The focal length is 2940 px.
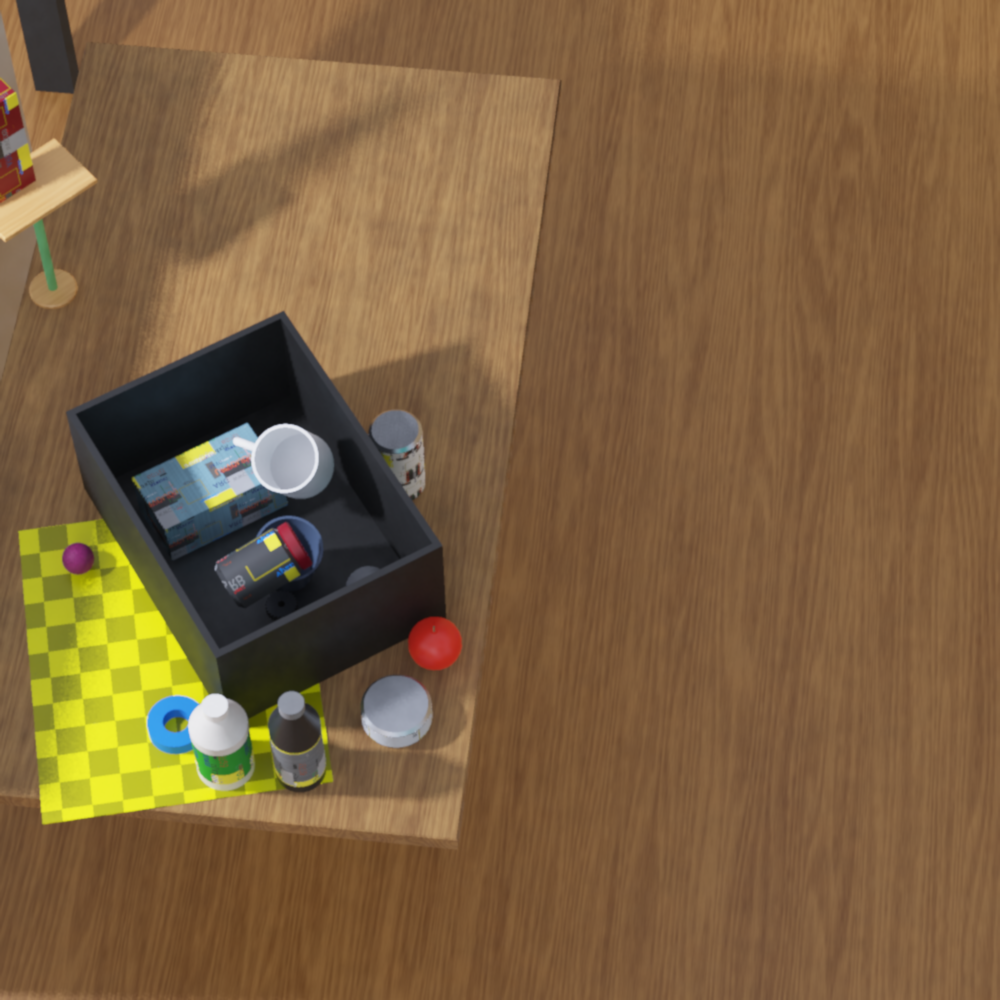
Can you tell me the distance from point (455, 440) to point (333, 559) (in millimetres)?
235

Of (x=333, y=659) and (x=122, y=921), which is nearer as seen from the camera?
(x=333, y=659)

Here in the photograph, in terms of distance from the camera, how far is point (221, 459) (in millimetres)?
3653

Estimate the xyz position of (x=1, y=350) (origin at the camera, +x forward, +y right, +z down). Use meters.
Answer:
(4.289, -0.727, -0.218)

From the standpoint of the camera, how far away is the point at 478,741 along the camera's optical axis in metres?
4.195

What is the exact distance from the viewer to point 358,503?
12.125ft

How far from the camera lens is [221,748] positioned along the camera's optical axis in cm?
339.7

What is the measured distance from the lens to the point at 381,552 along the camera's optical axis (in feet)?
11.995

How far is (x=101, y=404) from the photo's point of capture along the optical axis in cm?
358.5

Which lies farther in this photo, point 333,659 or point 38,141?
point 38,141

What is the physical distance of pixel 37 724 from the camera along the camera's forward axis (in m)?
3.534

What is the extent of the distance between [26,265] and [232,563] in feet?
3.521

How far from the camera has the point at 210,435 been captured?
375.4 cm

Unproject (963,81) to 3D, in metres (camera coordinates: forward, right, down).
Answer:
(4.851, 0.765, -0.691)

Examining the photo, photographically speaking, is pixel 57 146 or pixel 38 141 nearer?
pixel 57 146

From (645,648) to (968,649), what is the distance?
0.469 meters

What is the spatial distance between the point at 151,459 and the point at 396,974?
80.7 centimetres
